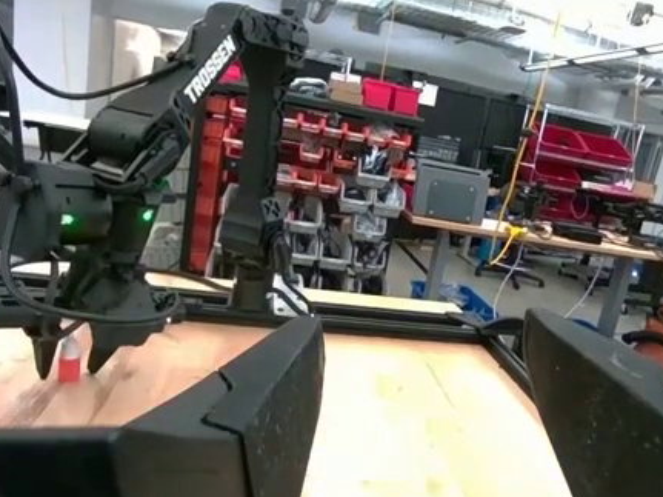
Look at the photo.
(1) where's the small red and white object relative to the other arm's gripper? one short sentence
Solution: It's between the fingers of the other arm's gripper.
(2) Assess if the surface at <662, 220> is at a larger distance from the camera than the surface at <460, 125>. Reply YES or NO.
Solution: NO
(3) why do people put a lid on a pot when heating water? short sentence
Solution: The lid traps heat so the water boils faster.
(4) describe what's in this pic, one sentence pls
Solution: A wrist camera view of a wooden work surface in a lab, with a black robot arm on the left and shelves of red and grey bins in the background.
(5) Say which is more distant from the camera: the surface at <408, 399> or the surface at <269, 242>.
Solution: the surface at <269, 242>
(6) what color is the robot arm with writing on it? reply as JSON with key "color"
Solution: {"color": "black"}
